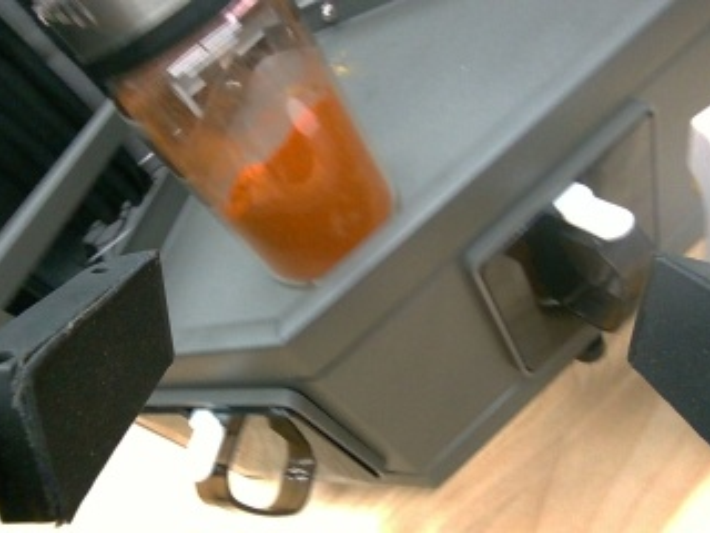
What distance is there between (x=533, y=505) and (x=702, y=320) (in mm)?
148

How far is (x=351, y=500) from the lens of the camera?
0.741 ft

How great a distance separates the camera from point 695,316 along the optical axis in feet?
0.256

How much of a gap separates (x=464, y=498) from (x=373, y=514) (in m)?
0.042

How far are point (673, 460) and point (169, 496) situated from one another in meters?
0.243

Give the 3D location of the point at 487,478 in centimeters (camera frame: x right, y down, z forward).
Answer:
(5.7, 9.2, 20.8)

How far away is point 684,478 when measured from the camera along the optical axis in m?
0.177

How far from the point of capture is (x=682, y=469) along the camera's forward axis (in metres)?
0.179

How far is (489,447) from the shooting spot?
0.212 meters

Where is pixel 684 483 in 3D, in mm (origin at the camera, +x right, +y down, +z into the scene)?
(122, 81, 176)

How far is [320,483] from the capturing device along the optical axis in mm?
235

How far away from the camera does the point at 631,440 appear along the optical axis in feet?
0.629

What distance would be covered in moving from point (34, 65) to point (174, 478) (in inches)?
82.32

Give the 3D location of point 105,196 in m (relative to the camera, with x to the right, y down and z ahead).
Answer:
(-1.409, -0.394, 2.722)

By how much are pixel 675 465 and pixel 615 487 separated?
0.92 inches

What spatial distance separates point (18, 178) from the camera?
1.835 m

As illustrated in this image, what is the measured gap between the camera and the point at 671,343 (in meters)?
0.084
